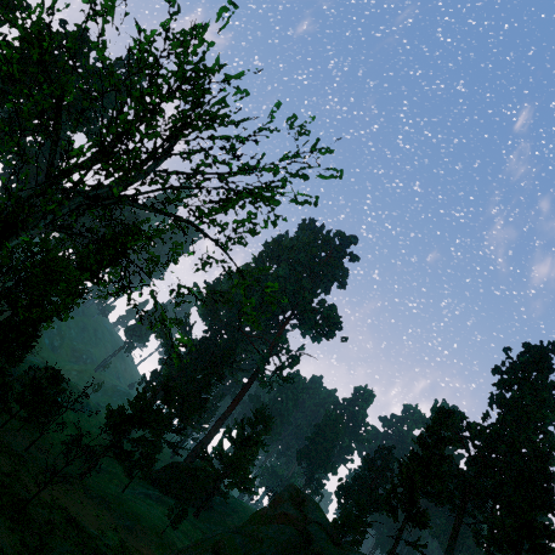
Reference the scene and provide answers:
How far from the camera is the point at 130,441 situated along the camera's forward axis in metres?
37.3

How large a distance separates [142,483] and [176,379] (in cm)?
1721

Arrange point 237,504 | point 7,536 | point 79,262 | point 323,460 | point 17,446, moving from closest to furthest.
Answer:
point 7,536 < point 17,446 < point 79,262 < point 237,504 < point 323,460

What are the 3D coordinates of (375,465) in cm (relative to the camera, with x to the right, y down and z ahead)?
(1637, 3178, 7354)

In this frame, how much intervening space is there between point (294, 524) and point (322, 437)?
48.5 meters

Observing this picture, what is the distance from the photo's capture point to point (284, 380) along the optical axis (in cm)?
6323

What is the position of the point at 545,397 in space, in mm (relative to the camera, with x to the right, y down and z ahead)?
(34763, 15131, 57082)

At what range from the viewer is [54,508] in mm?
24718

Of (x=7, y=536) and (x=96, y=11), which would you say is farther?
(x=7, y=536)

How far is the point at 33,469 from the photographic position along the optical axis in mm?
31330

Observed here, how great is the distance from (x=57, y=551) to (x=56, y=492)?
12784mm

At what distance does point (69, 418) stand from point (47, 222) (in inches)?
2402

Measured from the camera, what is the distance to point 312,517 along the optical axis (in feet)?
123

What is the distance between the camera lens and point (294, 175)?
13.3 metres

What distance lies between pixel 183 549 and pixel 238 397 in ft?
128

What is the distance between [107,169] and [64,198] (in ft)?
8.99

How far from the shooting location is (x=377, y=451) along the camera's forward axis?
2863 inches

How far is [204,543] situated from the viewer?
1215 inches

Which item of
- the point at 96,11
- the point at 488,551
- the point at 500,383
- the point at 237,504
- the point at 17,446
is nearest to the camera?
the point at 96,11

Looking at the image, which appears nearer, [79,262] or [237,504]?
[79,262]

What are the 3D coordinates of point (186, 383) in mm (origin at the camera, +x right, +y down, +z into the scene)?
(-15924, 17472, 67444)

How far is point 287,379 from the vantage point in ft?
208

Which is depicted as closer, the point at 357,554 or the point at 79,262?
the point at 357,554
